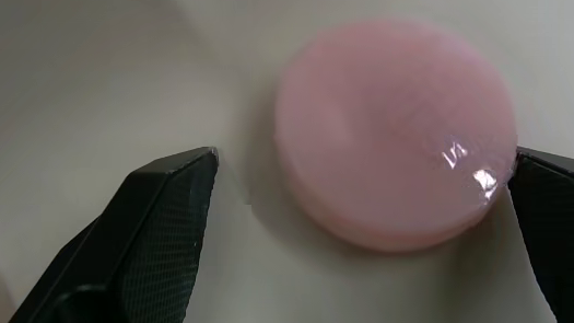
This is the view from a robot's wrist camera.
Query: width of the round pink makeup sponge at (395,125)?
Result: ~52 millimetres
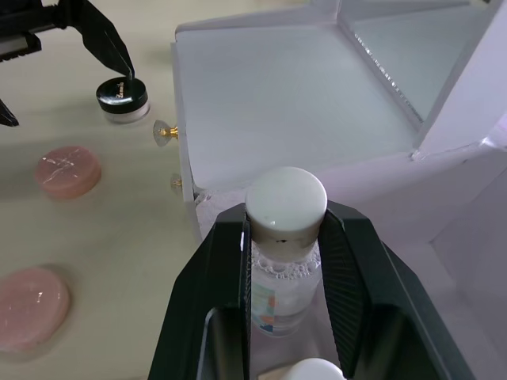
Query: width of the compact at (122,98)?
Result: ~49 millimetres
